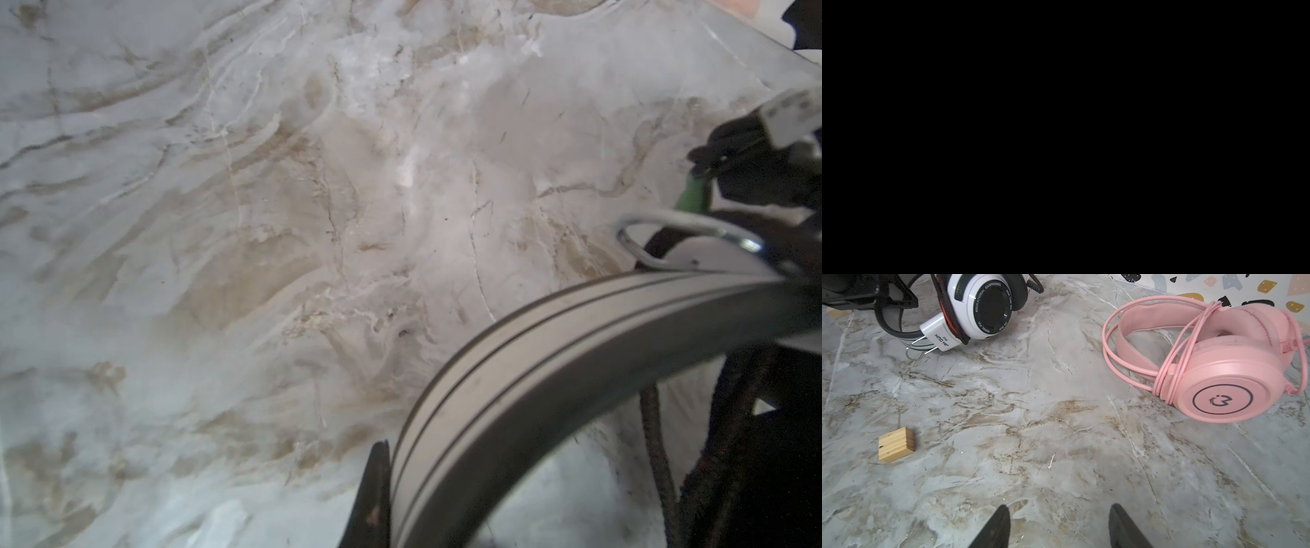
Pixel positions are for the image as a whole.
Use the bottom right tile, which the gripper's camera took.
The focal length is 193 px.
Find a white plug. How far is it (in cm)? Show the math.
Location: (940, 336)
Opposite edges: (930, 341), (949, 329)
Size in the image = sqrt((949 - 930)^2 + (341 - 329)^2) = 22 px
Physical size ≈ 2.8 cm
Depth = focal length * physical size / size in the image = 193 * 2.8 / 22 = 24.6 cm
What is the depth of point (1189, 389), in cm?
21.6
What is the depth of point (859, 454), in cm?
23.5
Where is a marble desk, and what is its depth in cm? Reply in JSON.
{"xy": [1057, 428], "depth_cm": 25.2}
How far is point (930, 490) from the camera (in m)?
0.216
